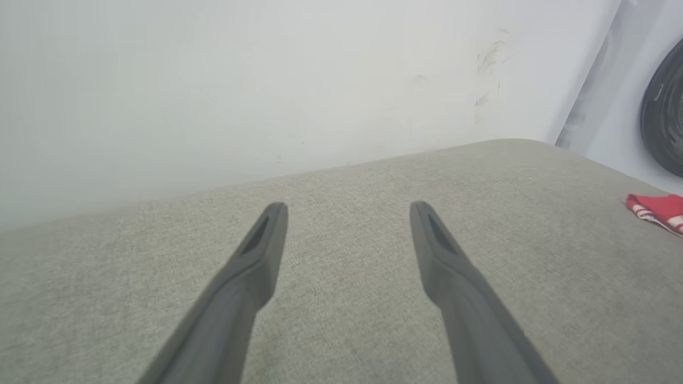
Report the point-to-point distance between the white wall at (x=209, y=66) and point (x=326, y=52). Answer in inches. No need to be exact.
6
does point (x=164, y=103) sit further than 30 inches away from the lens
no
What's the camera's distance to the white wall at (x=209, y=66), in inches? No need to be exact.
15
